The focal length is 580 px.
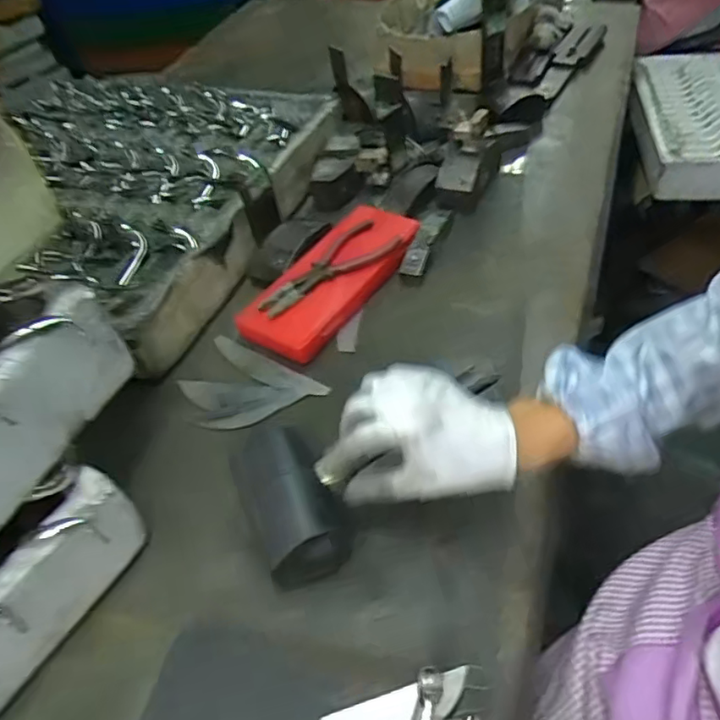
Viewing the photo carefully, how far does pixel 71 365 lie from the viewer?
16.04 inches

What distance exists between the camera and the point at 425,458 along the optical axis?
1.280ft

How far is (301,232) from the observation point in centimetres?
74.9

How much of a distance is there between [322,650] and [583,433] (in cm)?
24.5

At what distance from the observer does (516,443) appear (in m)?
0.398

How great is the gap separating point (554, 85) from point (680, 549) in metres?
0.901

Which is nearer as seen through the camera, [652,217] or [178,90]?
[178,90]

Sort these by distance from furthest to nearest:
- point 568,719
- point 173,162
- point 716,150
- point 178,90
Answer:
1. point 716,150
2. point 178,90
3. point 173,162
4. point 568,719

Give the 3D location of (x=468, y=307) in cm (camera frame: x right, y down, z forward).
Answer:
(12.6, -6.1, 67.0)

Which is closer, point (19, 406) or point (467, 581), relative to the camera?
point (19, 406)

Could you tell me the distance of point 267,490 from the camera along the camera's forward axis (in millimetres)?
453

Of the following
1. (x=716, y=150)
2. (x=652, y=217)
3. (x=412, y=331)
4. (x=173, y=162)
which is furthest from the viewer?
(x=652, y=217)

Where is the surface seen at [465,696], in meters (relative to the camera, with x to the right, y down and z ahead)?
(0.073, 0.232, 0.397)

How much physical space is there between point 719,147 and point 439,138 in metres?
0.694

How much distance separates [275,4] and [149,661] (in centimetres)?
162.3

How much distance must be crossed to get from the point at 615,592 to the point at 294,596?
0.255 m

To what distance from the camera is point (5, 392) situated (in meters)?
0.364

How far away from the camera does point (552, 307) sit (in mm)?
665

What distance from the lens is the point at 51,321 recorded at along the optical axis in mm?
386

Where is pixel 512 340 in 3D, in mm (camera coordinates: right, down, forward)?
(174, -22, 656)

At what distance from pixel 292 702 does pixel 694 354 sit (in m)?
0.366

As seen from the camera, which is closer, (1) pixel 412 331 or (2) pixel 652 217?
(1) pixel 412 331

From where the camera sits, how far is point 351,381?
613mm
